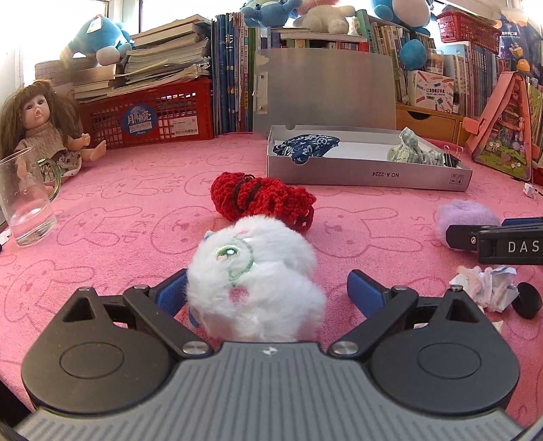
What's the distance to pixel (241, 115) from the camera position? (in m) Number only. 0.543
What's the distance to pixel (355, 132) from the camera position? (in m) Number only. 0.478
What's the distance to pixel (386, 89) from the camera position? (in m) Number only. 0.476
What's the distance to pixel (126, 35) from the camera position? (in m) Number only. 0.467
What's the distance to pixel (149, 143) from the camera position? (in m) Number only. 0.553
